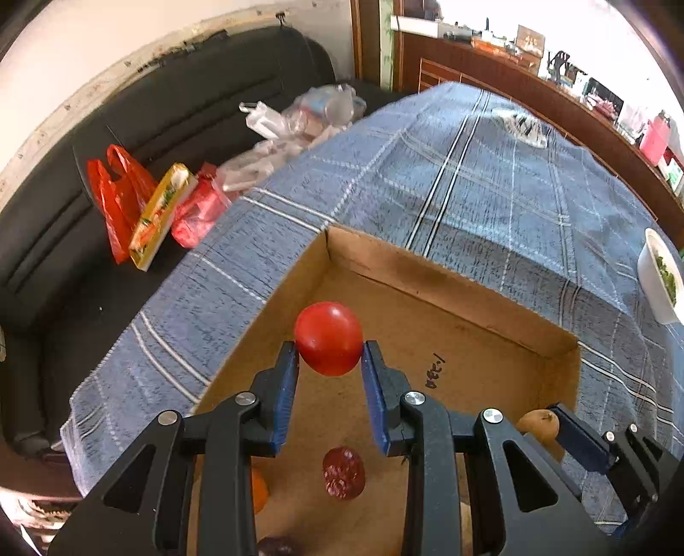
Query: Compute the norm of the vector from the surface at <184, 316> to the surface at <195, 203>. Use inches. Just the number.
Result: 19.8
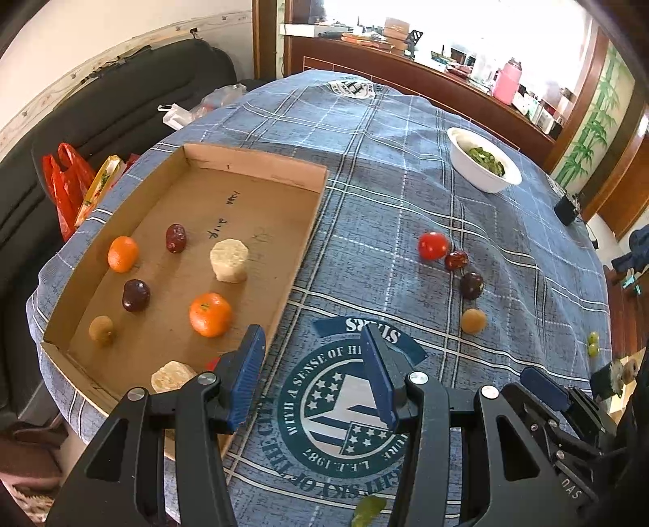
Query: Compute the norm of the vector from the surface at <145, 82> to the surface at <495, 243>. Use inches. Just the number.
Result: 51.0
